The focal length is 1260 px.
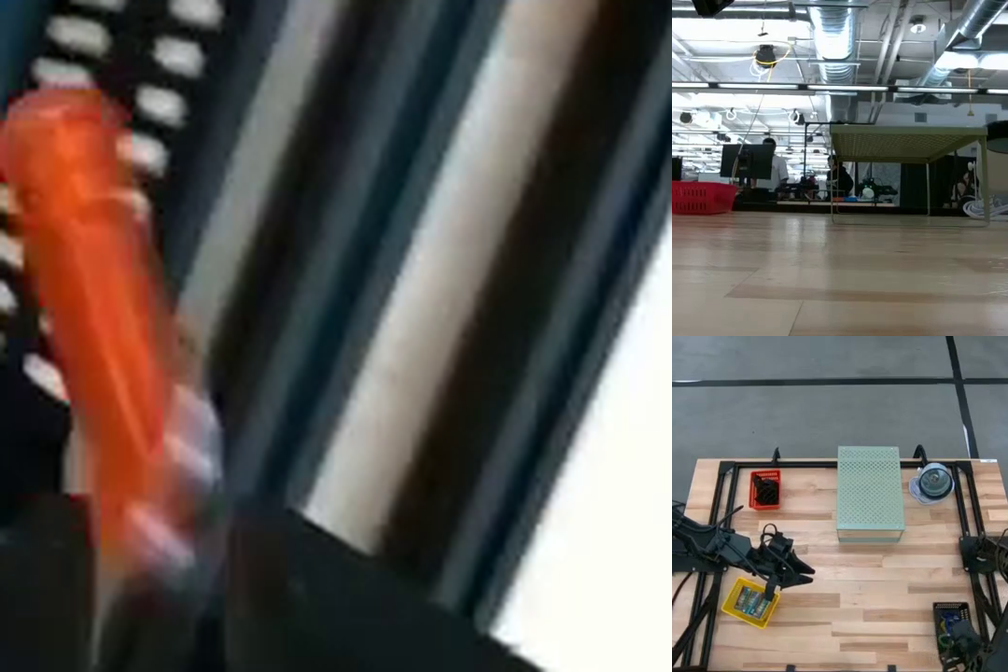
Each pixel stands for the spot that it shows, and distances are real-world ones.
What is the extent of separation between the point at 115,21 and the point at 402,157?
6.2 centimetres

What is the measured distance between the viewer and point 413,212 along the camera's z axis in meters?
0.228

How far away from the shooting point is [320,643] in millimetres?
83

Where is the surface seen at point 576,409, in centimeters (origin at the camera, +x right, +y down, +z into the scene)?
(4.4, 1.4, 26.1)

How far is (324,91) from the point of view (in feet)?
0.752

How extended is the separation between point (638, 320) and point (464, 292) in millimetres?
50

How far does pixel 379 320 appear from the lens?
0.759 ft

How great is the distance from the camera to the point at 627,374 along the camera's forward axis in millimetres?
286

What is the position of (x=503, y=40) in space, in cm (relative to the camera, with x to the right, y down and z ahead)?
(2.9, -5.3, 24.1)

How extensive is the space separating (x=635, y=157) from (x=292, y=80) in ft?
0.217

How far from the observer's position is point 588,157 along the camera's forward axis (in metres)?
0.251

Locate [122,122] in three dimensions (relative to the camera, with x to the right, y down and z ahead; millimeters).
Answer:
(-30, -30, 175)

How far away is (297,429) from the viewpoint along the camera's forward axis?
0.230 meters

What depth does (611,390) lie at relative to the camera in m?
0.284

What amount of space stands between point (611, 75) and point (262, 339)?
8.3 centimetres

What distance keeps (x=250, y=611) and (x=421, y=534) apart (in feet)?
0.527

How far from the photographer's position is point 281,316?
0.224 meters
